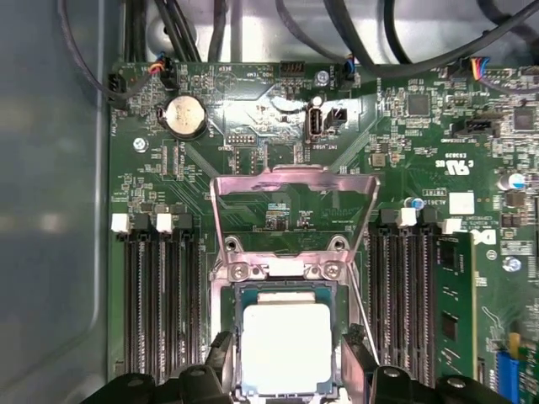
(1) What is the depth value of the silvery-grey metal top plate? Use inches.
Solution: Around 6.4 inches.
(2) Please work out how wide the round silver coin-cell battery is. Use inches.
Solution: Around 0.9 inches.
